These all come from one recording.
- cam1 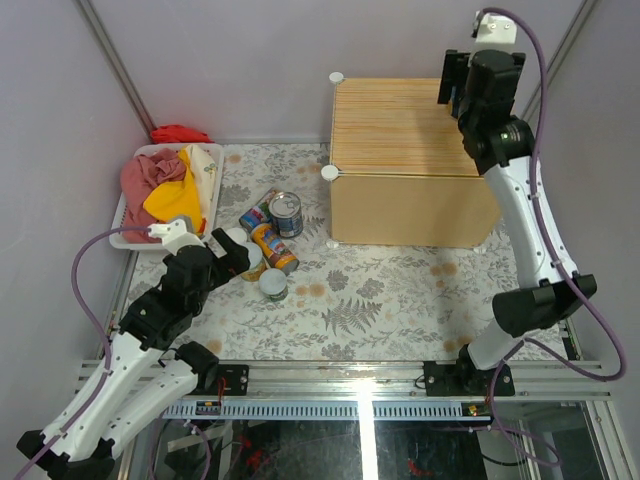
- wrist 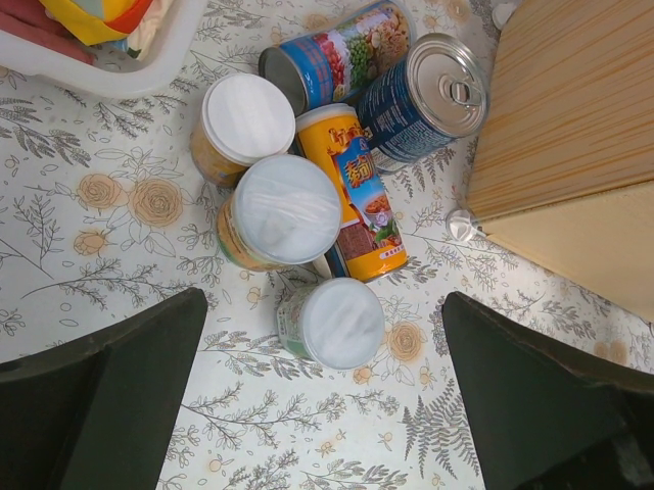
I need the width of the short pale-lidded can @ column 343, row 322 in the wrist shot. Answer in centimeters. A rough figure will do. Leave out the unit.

9

